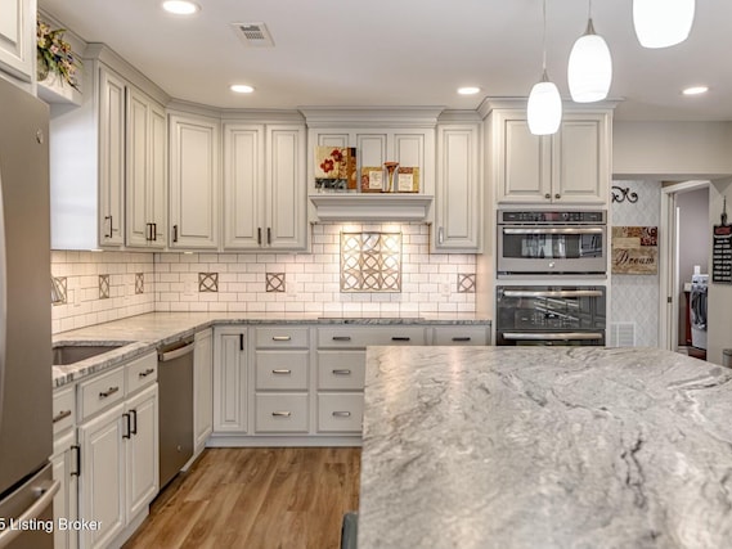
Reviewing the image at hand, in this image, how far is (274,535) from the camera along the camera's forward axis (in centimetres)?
277

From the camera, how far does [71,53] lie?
2.84 metres

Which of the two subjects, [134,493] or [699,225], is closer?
[134,493]

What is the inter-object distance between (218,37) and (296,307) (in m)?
2.25

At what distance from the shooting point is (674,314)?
6.29m

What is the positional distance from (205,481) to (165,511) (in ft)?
1.44

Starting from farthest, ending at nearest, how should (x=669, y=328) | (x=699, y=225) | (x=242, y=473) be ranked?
1. (x=699, y=225)
2. (x=669, y=328)
3. (x=242, y=473)

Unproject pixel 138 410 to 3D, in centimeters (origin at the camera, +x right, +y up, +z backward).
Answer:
(-109, -66, -272)

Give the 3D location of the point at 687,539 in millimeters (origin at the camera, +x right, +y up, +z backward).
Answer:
(456, -376, -799)

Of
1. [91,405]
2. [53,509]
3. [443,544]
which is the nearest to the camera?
[443,544]

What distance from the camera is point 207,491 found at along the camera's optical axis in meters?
3.29

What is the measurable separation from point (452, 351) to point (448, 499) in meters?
1.61

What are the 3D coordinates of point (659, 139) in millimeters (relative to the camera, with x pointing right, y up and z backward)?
(2333, 1075, -4483)

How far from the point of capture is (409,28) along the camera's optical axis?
279cm

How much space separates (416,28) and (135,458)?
97.8 inches

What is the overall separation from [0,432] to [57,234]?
5.73 feet

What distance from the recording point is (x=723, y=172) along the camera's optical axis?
450cm

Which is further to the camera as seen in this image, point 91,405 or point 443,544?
point 91,405

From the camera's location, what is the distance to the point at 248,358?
402cm

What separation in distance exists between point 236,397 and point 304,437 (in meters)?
0.57

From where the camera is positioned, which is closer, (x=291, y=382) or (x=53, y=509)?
(x=53, y=509)

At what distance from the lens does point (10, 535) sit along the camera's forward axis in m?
1.52

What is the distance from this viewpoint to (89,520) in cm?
222
